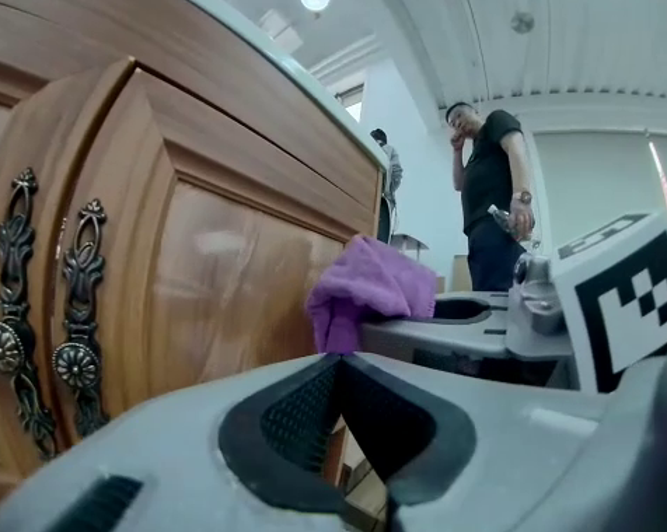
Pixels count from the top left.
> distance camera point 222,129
11.5 centimetres
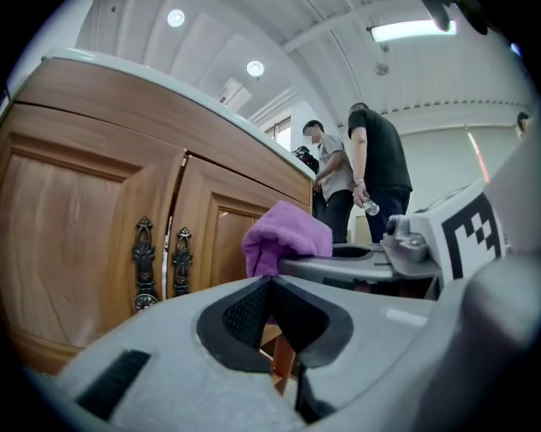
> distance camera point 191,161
12.2 centimetres
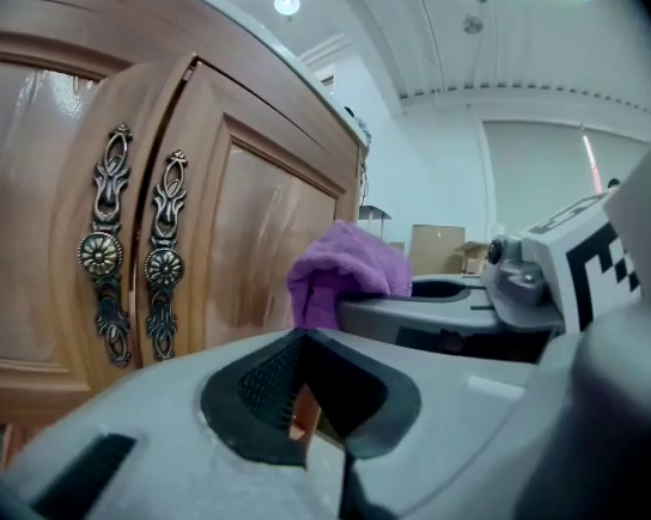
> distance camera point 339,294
12.6 centimetres
